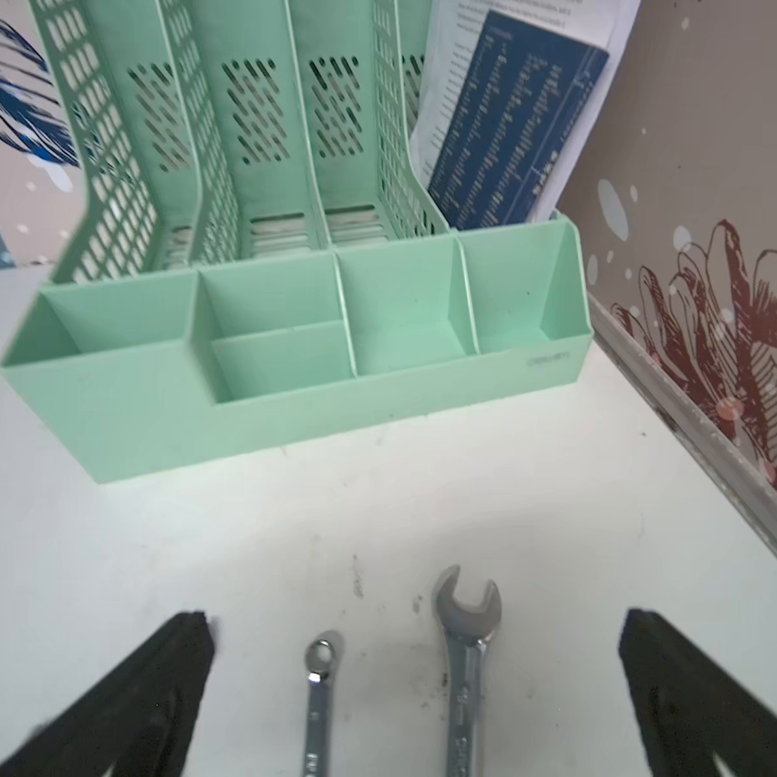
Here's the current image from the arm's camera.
| forward gap from fingertips along the gripper's axis to the wrenches @ <465, 667> | 6 centimeters |
| gripper approach offset of the file organiser @ <298, 417> | 17 centimeters |
| the file organiser @ <298, 417> offset left or right of the jaws | Left 7 centimeters |
| the wrenches @ <465, 667> in-plane TCP correction | Right 3 centimeters, down 10 centimeters |
